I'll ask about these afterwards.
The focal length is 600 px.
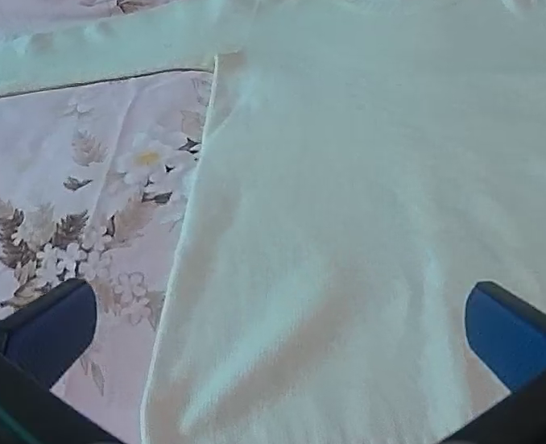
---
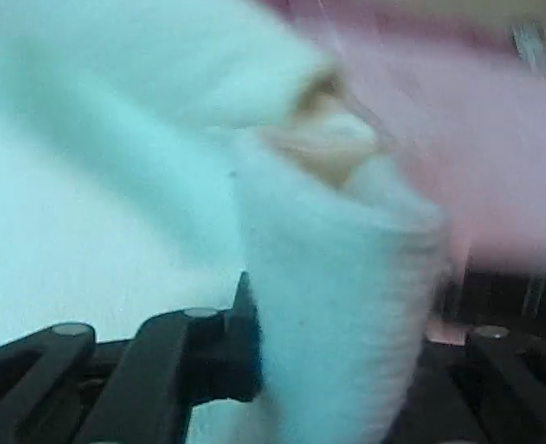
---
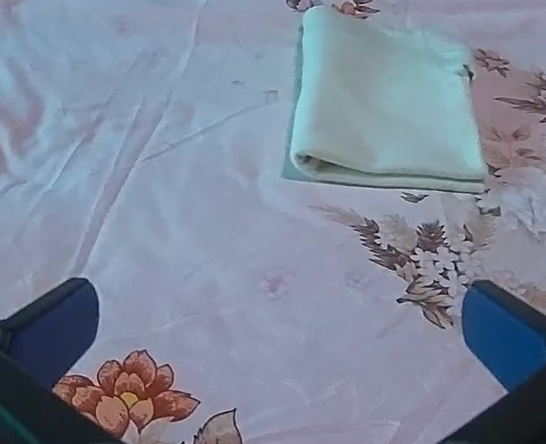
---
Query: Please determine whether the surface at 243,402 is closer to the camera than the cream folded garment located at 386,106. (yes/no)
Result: Yes
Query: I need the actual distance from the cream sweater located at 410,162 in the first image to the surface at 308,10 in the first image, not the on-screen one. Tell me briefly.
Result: About 25.0 cm.
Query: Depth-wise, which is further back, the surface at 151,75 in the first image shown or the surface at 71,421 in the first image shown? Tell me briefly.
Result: The surface at 151,75 in the first image shown, it's more distant.
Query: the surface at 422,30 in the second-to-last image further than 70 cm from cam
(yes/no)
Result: Yes
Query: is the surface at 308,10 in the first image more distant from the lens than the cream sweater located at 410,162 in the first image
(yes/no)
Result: Yes
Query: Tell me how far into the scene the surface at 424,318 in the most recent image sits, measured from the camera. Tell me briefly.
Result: I'd estimate 42.5 cm.
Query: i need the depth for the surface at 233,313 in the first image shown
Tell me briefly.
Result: I'd estimate 36.4 cm.
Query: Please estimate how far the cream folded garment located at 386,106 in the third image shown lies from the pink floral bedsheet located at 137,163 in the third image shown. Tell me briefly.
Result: I'd say 24.6 cm.
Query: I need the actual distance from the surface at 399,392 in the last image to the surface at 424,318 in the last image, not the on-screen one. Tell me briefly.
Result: ~6.6 cm
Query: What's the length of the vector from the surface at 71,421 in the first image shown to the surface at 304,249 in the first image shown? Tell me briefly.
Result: Somewhere around 32.7 cm.
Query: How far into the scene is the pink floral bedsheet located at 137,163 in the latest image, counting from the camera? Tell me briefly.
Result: It's roughly 54.5 cm from the lens.
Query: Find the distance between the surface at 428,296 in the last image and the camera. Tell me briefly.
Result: Around 43.9 cm.
